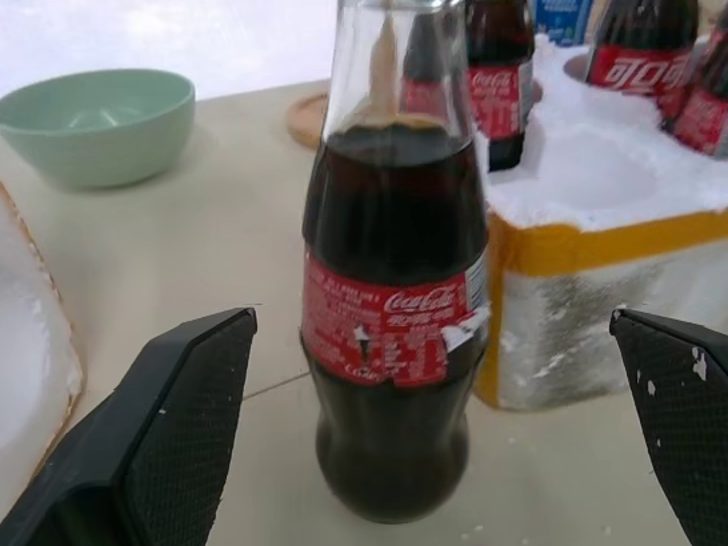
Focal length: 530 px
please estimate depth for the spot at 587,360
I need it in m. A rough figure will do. 0.22 m.
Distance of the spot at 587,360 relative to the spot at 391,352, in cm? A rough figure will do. 12 cm.
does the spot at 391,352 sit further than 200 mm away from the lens No.
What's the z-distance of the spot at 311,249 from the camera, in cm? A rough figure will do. 14 cm.
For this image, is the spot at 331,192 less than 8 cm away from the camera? No.
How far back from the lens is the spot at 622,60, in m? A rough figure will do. 0.25 m.
